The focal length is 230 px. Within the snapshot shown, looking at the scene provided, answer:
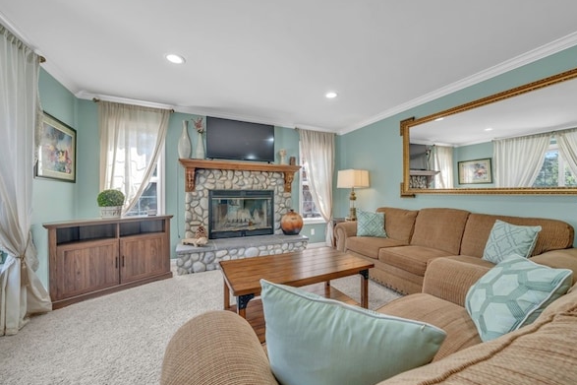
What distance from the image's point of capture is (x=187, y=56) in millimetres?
2318

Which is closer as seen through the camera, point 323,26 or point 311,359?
point 311,359

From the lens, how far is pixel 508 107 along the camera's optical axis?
2.30m

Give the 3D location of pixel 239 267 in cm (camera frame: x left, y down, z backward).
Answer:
(41, 63, -196)

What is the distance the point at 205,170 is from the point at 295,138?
1775 mm

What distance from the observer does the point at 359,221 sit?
130 inches

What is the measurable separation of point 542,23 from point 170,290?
4172mm

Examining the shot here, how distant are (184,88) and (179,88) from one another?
60 mm

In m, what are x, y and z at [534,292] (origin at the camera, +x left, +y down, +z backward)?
(-1.00, 0.41, -0.89)

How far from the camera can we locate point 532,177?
7.05 ft

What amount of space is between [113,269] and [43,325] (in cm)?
72

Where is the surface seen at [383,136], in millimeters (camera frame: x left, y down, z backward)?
(-1606, -932, -3834)

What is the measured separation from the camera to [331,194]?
4.68m

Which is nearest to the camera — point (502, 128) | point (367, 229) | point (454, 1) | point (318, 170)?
point (454, 1)

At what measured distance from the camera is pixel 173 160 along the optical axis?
3.66 m

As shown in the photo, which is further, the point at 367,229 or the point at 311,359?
the point at 367,229

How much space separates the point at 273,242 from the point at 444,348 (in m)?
2.84

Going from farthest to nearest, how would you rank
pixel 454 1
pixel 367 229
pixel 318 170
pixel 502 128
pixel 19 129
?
pixel 318 170, pixel 367 229, pixel 502 128, pixel 19 129, pixel 454 1

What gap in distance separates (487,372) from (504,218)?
2685mm

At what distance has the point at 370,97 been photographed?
3213mm

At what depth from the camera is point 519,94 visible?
2205mm

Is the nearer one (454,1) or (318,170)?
(454,1)

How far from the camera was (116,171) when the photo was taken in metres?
3.27
